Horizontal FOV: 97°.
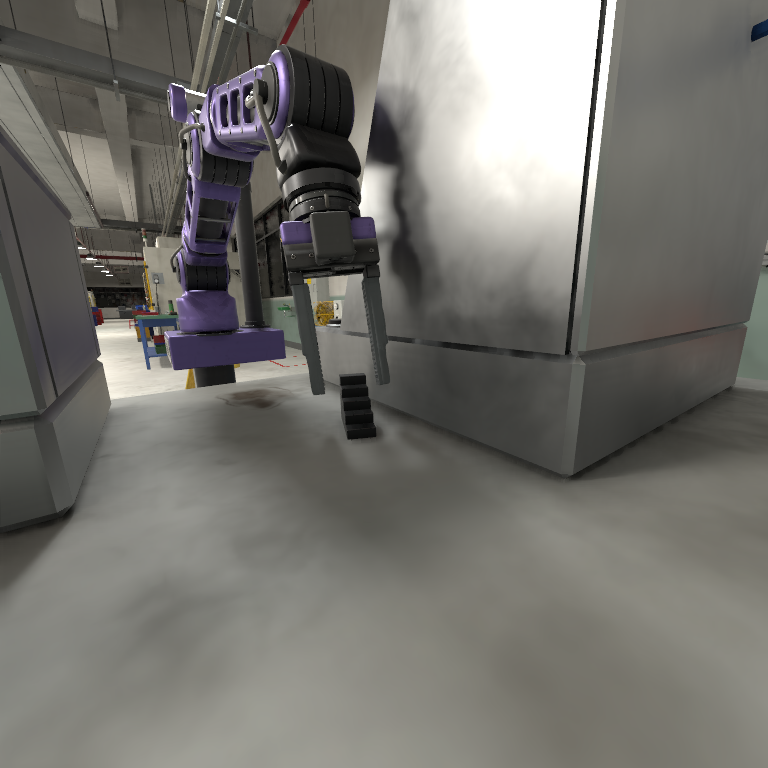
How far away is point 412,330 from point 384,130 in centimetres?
18.1

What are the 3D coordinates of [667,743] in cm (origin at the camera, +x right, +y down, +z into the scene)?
(7.3, 9.3, 8.7)

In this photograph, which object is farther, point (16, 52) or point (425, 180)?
point (16, 52)

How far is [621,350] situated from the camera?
0.743ft

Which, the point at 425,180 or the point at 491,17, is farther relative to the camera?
the point at 425,180

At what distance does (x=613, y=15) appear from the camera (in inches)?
6.22

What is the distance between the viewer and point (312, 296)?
19.606ft

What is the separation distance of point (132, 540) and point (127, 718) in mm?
92

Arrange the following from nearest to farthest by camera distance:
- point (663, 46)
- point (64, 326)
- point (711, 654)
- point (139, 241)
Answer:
point (711, 654) < point (663, 46) < point (64, 326) < point (139, 241)

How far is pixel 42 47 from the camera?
3.403m

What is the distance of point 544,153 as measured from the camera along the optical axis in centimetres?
19.3

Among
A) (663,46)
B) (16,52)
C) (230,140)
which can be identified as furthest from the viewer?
(16,52)

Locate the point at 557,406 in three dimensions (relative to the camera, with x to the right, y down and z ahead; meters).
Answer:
(0.107, 0.014, 0.208)

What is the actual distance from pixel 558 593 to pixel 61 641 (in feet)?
0.594

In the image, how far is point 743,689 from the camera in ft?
0.324

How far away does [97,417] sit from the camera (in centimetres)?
29.8

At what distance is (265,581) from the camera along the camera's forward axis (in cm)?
14.1

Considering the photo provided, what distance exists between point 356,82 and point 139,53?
369.1 centimetres

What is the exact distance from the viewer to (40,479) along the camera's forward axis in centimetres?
17.6

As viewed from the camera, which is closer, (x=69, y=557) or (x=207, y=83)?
(x=69, y=557)

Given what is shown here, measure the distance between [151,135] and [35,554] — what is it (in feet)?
38.962

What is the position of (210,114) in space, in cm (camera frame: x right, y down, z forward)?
(-22.4, -34.8, 43.7)

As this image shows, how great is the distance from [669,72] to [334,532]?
31.2 cm
